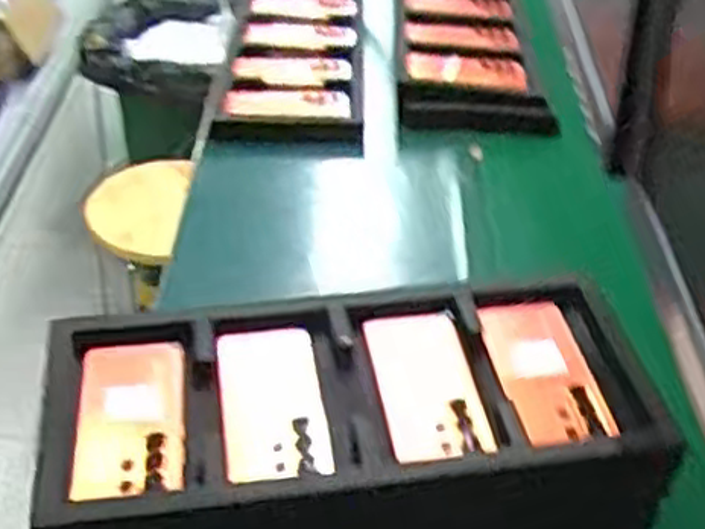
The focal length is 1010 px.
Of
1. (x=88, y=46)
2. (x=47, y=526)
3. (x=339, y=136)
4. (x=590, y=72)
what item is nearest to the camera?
(x=590, y=72)

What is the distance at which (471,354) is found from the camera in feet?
2.859

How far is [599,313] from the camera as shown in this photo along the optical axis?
35.58 inches

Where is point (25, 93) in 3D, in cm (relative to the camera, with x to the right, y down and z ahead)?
(-75.4, -39.4, 234.5)

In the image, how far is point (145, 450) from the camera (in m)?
0.753

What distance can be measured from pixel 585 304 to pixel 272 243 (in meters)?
0.693

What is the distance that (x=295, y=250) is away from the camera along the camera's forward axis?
1509 mm

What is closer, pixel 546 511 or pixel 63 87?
pixel 546 511

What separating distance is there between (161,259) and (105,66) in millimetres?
528

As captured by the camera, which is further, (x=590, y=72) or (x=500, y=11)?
(x=500, y=11)

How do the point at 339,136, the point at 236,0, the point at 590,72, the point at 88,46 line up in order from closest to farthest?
the point at 590,72
the point at 339,136
the point at 236,0
the point at 88,46

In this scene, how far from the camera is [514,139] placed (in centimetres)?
146.1

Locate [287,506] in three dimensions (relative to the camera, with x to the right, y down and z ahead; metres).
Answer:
(-0.046, 0.174, 0.726)

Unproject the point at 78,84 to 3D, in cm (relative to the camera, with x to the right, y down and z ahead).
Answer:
(-56.6, -37.2, 209.6)

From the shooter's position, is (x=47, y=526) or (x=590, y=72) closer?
(x=590, y=72)

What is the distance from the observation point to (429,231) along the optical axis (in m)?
1.417

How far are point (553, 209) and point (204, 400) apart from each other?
916mm

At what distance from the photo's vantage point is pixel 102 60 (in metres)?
1.969

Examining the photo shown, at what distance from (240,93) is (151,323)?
29.27 inches

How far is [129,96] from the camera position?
79.30 inches

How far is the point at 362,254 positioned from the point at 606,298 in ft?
2.060

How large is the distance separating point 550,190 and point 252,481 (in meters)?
0.909

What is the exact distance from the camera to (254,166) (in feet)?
4.645
